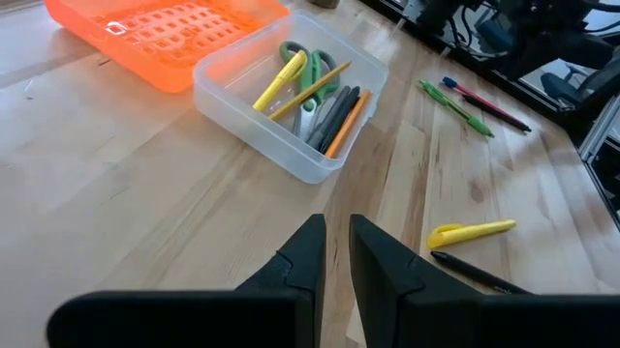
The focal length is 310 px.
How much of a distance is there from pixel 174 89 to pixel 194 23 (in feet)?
0.399

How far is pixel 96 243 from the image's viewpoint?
0.165 metres

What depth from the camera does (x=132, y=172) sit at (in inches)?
7.86

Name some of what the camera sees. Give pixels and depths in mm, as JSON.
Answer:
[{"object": "box", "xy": [290, 97], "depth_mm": 312}]

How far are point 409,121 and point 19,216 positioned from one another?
1.228 feet

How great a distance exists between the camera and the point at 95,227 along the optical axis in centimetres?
17.0

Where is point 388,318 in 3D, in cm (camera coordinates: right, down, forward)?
(1.7, 3.1, 6.8)

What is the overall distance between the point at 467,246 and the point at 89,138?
31.5cm

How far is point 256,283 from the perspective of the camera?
0.201 ft

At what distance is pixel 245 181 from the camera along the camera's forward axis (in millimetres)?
233

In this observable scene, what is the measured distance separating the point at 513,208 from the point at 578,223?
0.125m

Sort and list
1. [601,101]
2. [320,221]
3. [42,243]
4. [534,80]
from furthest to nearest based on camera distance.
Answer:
[534,80]
[601,101]
[42,243]
[320,221]

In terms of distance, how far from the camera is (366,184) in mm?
287

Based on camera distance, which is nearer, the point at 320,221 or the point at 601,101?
the point at 320,221

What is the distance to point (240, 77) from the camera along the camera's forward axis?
29.8 cm

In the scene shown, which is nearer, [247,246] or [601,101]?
[247,246]

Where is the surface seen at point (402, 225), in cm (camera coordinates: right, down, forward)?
(7.8, 4.2, 27.1)

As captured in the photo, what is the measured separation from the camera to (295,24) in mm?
370
